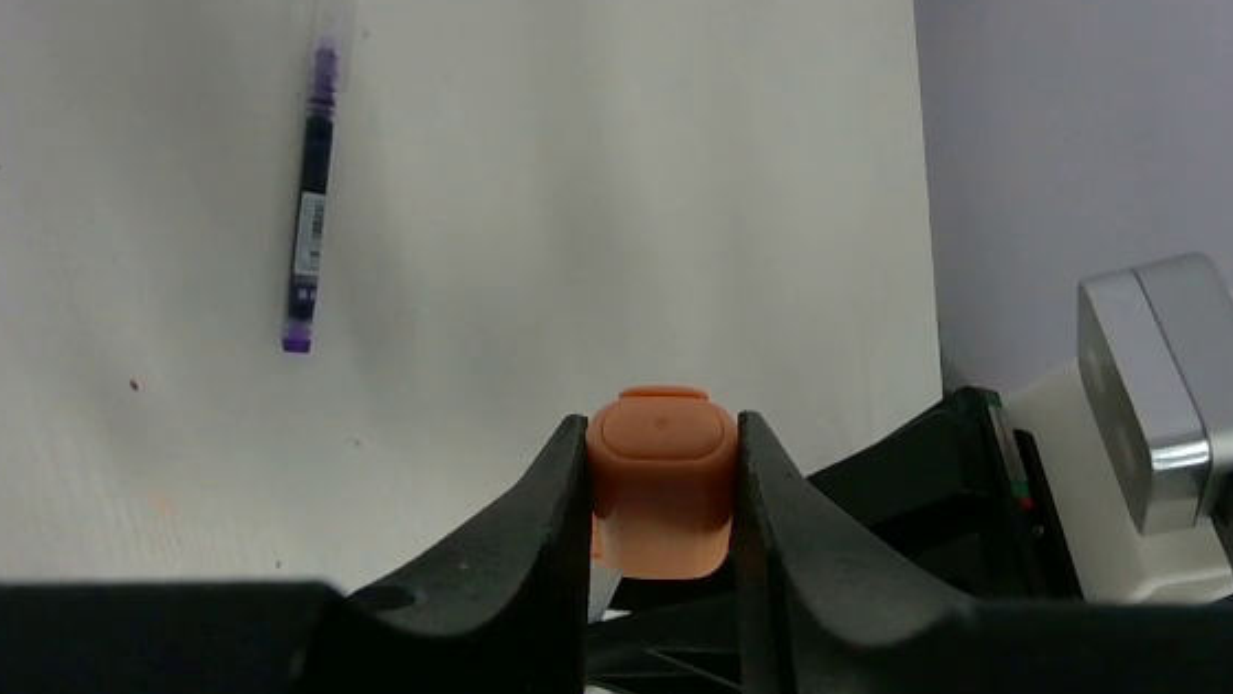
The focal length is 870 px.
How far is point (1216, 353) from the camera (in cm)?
14.9
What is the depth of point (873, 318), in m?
0.62
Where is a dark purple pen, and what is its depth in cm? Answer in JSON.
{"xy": [311, 164], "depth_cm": 31.2}
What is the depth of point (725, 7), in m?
0.49
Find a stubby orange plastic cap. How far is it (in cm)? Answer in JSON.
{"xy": [659, 488], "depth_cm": 13.0}
